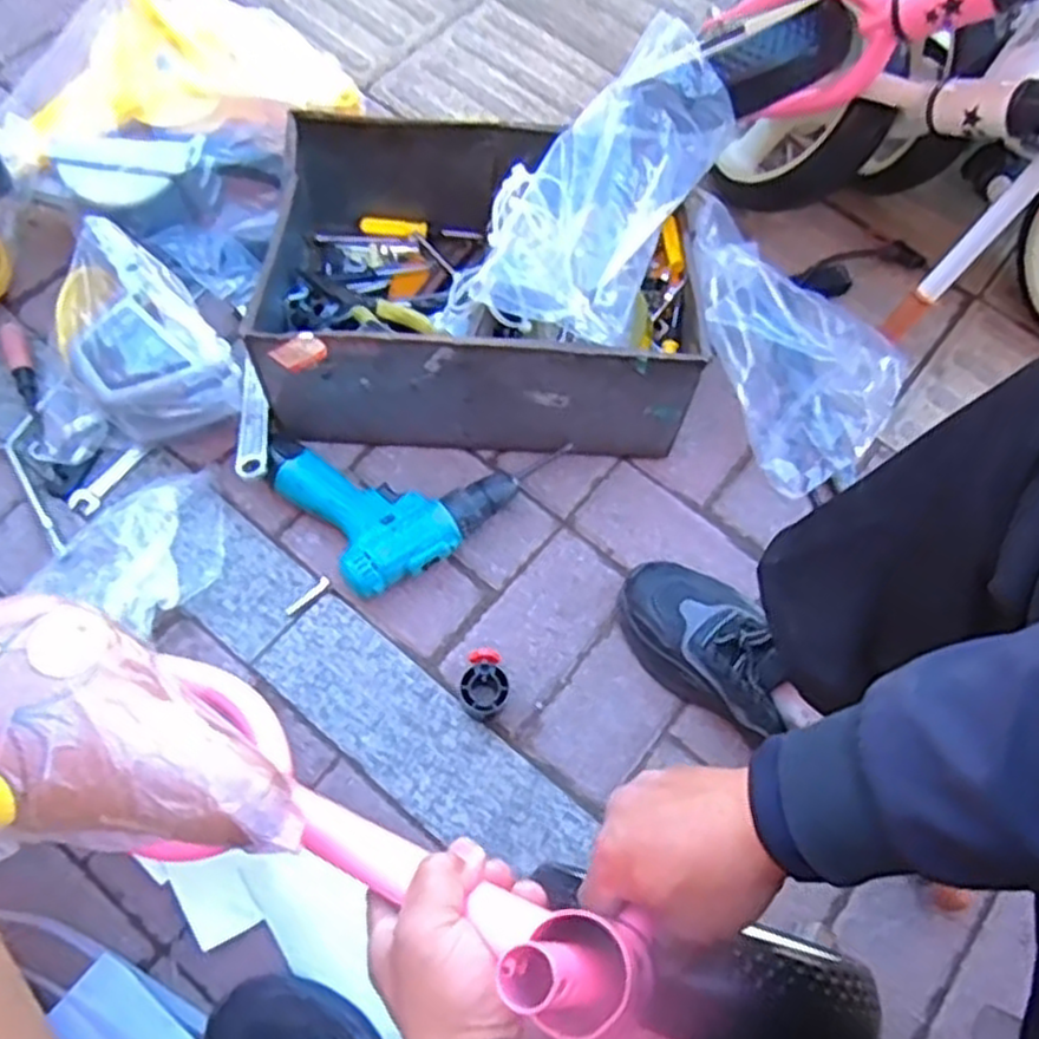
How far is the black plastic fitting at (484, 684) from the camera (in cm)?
77.6
